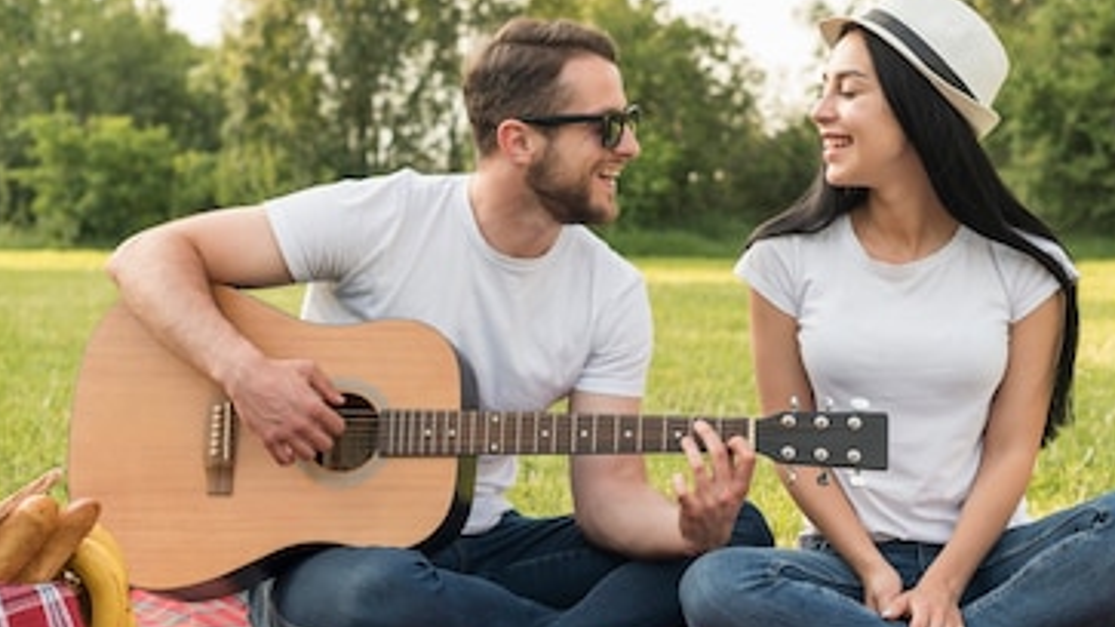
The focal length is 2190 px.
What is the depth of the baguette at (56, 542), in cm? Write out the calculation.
Edges: (88, 500), (37, 583)
Real span: about 17.6 cm
Span in pixels = sqrt((88 - 37)^2 + (583 - 500)^2) = 97 px
Distance = focal length * real span / span in pixels = 2190 * 17.6 / 97 = 397.4 cm
